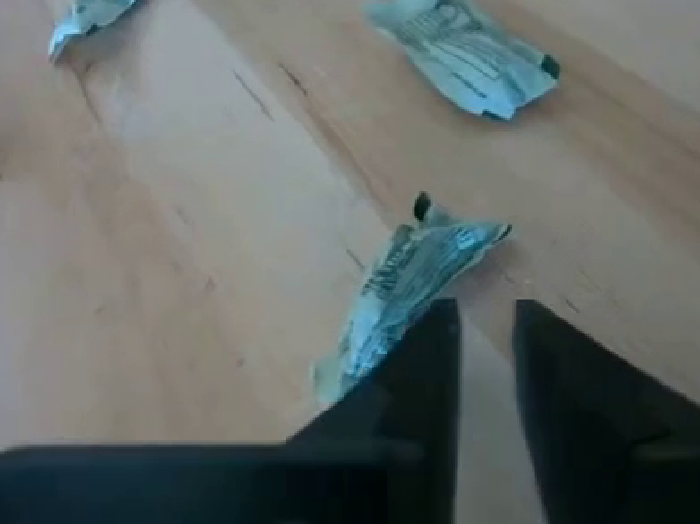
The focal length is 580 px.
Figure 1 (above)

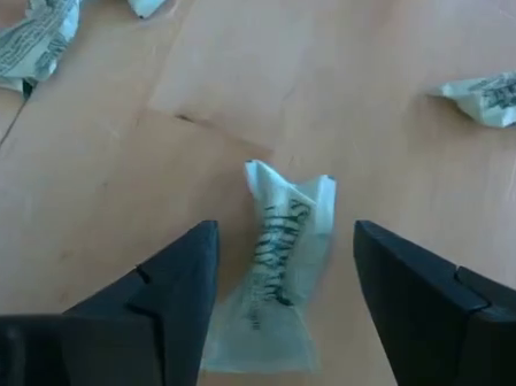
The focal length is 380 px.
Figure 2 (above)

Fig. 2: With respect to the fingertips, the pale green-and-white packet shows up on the right side of the frame.
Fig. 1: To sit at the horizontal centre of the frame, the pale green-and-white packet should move left.
